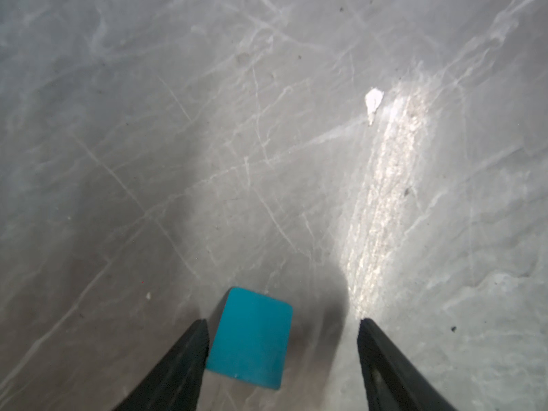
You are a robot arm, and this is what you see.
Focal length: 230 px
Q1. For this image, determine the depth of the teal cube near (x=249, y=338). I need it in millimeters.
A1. Looks like 96mm.

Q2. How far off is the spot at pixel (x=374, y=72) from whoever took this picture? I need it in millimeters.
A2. Depth: 94mm.

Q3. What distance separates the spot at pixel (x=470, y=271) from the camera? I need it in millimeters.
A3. 104mm.

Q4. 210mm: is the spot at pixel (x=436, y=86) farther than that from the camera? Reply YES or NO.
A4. NO

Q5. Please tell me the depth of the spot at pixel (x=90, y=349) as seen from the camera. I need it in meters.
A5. About 0.113m from the camera.

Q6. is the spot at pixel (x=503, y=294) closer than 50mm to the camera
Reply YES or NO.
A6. NO

